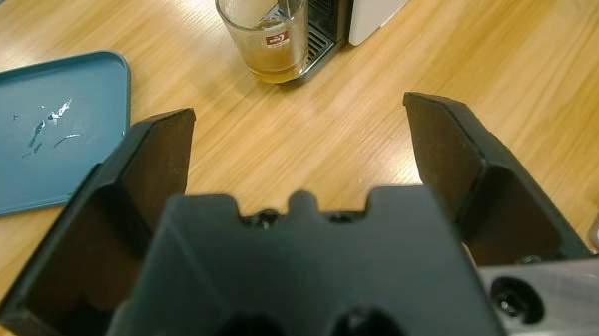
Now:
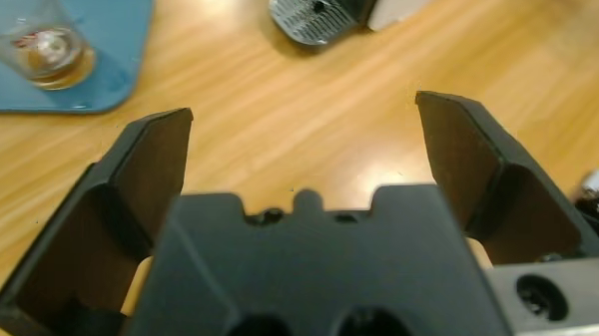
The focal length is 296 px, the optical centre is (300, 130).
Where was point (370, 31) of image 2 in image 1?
[353, 46]
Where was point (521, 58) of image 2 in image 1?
[529, 33]
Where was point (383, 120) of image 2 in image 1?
[385, 141]
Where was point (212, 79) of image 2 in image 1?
[199, 137]
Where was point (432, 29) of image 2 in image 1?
[421, 25]
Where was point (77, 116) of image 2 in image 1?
hidden
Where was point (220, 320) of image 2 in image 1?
on the gripper
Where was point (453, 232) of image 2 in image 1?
on the gripper
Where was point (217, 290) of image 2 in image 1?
on the gripper
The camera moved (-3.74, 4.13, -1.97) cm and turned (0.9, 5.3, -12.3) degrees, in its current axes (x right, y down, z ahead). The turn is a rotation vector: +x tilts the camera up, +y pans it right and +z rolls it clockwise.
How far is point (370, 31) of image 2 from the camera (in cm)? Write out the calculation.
In image 1: (353, 46)
Lens distortion: small
Corrected for the turn = (353, 46) rotated by (-0.9, -5.3, 12.3) degrees = (341, 62)
Shift in y = 62 − 31 = 31 px
Pixels from centre = 62 − 130 = -68 px
Depth = (focal length × move down − pixels from centre × move ahead) ÷ shift = (296 × 4.13 − (-68) × (-1.97)) ÷ 31 = (1222.48 − 133.96) ÷ 31 = 1088.52 ÷ 31 = 35.1 cm
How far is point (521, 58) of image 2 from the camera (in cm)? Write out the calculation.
In image 1: (529, 33)
Lens distortion: small
Corrected for the turn = (529, 33) rotated by (-0.9, -5.3, 12.3) degrees = (501, 89)
Shift in y = 89 − 58 = 31 px
Pixels from centre = 89 − 130 = -41 px
Depth = (focal length × move down − pixels from centre × move ahead) ÷ shift = (296 × 4.13 − (-41) × (-1.97)) ÷ 31 = (1222.48 − 80.77) ÷ 31 = 1141.71 ÷ 31 = 36.8 cm
